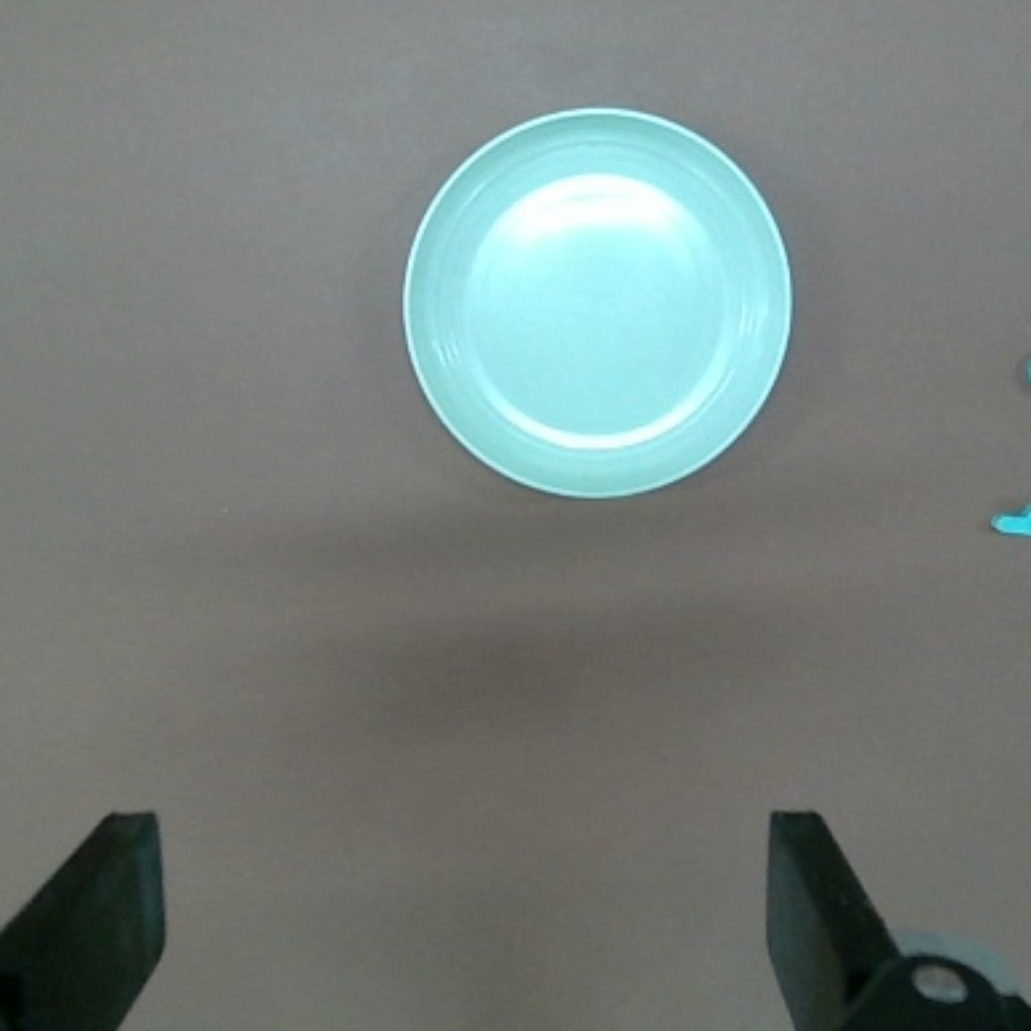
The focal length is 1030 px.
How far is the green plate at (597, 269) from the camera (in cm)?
52.7
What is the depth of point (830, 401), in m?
0.556
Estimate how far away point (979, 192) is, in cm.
54.0
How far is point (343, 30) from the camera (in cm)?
52.7
